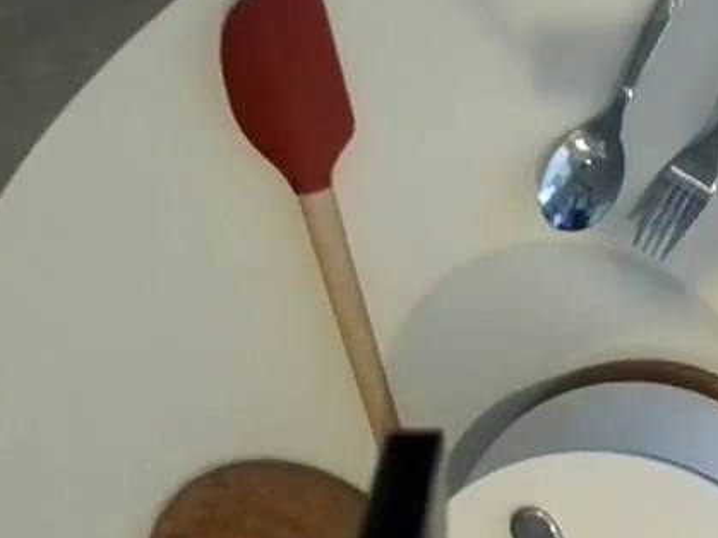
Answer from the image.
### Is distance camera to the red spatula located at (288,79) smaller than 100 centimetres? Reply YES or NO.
YES

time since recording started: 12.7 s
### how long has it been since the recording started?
it's been 12.7 s since the recording started.

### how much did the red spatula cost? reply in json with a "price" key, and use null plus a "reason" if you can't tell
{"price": null, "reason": "can't tell the price from a photo"}

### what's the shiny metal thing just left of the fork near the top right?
it's a metal spoon.

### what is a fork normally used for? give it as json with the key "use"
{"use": "picking up and eating food"}

